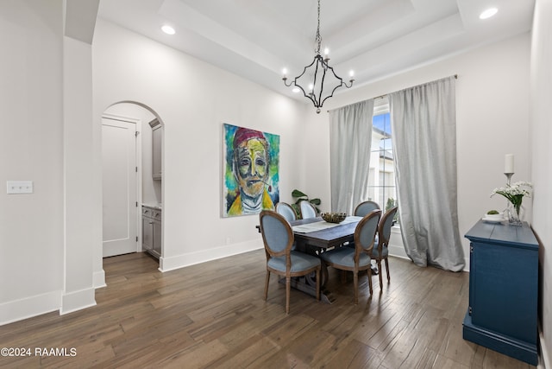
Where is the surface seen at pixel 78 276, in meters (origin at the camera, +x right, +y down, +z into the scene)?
(-1.98, 0.92, 2.34)

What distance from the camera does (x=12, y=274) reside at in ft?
7.20

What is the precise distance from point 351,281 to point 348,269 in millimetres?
756

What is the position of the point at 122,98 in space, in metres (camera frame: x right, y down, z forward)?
(-2.00, -1.12, 3.04)

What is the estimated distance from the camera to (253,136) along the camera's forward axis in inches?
176

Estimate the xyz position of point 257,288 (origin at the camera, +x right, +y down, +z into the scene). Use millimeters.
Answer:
(-225, 1256, 2850)

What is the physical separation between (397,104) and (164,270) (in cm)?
456

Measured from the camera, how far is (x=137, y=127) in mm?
4406

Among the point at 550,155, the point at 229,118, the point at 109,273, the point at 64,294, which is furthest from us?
the point at 229,118

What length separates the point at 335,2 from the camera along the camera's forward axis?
3041mm

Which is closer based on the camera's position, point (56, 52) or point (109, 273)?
point (56, 52)

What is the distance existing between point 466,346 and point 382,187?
9.94 ft

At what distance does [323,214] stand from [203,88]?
2767 mm

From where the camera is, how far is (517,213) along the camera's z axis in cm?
241

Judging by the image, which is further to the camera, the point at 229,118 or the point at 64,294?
the point at 229,118

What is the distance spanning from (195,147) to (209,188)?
704 mm

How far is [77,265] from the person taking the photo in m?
2.34

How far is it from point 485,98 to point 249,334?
422 cm

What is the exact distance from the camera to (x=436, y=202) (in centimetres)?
360

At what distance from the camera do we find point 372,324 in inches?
82.8

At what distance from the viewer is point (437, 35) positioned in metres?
3.23

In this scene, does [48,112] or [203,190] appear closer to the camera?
[48,112]

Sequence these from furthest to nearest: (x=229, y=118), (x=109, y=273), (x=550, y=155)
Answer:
1. (x=229, y=118)
2. (x=109, y=273)
3. (x=550, y=155)
